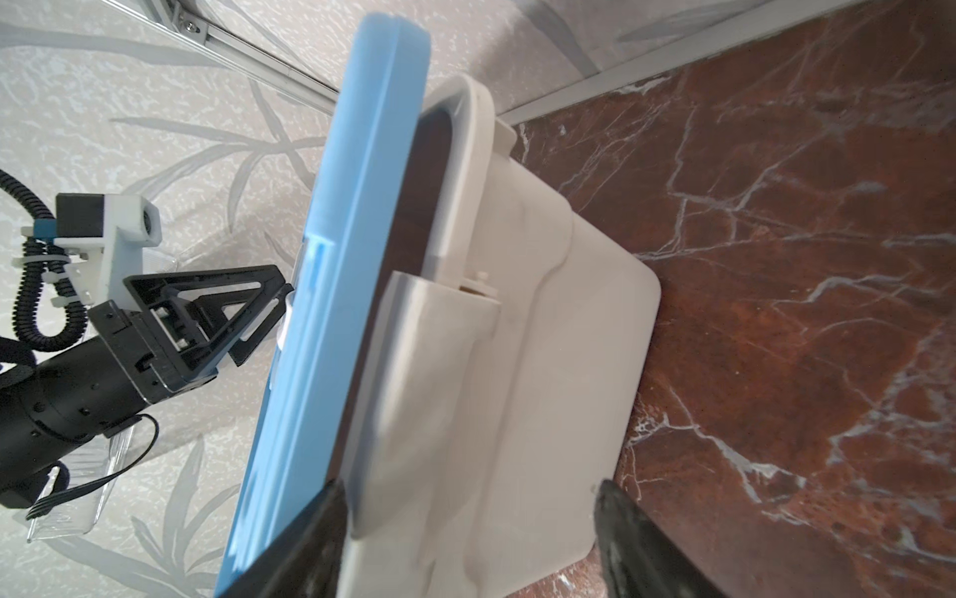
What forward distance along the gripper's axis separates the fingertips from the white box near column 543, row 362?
Still 0.058 m.

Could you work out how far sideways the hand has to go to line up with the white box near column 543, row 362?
Around 0.036 m to the right.

